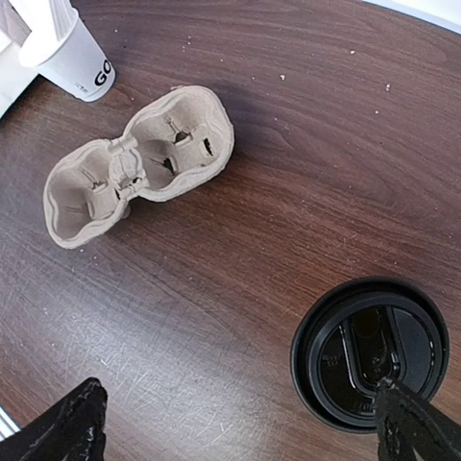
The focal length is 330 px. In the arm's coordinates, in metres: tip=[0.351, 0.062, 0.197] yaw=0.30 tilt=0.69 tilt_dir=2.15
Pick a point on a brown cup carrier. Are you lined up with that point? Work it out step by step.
Brown cup carrier: at (176, 144)
Where the gripper would land if lowered vertically: (288, 342)
Gap right in the picture ≈ -0.105 m
Gap up in the picture ≈ 0.197 m
Picture right, in the arm's axes = (cos(yaw), sin(yaw)) = (cos(0.30), sin(0.30)) = (0.955, 0.296)
Picture up, in the arm's axes = (-sin(yaw), cos(yaw)) = (-0.296, 0.955)
Move = gap right × picture right + gap up × picture up = -0.105 × (0.955, 0.296) + 0.197 × (-0.296, 0.955) = (-0.159, 0.157) m
Goal = tip + move = (0.351, 0.062) + (-0.159, 0.157) = (0.192, 0.219) m
Length of the move = √((-0.159)² + 0.157²) = 0.223 m
Lined up (within 0.02 m)? 0.223 ≥ 0.02, so no
